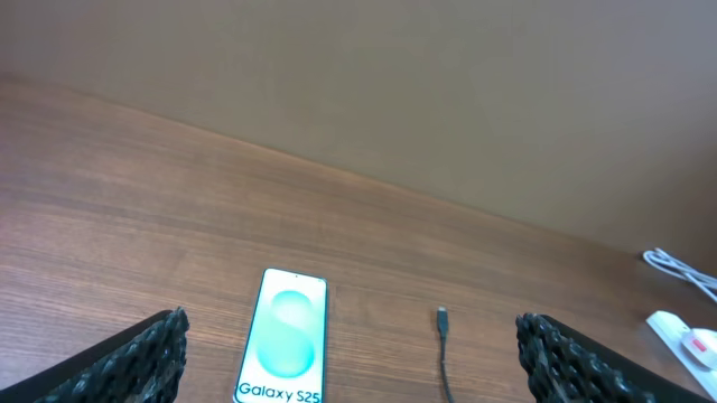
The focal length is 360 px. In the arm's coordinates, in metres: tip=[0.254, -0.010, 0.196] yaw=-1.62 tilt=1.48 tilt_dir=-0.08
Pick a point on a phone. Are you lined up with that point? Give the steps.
Phone: pixel (282, 371)
Going straight down, the gripper lands: below the picture
Gap right in the picture ≈ 0.008 m
Gap up in the picture ≈ 0.118 m
Picture right, in the arm's axes = (cos(yaw), sin(yaw)) = (cos(-1.62), sin(-1.62)) = (-0.049, -0.999)
Picture up, in the arm's axes = (-sin(yaw), cos(yaw)) = (0.999, -0.049)
Move = gap right · picture right + gap up · picture up = 0.008 · (-0.049, -0.999) + 0.118 · (0.999, -0.049) = (0.117, -0.014) m
Goal = tip + move = (0.254, -0.010) + (0.117, -0.014) = (0.371, -0.024) m
Length of the move = √(0.117² + (-0.014)²) = 0.118 m
Lined up (within 0.02 m)? 0.118 ≥ 0.02, so no
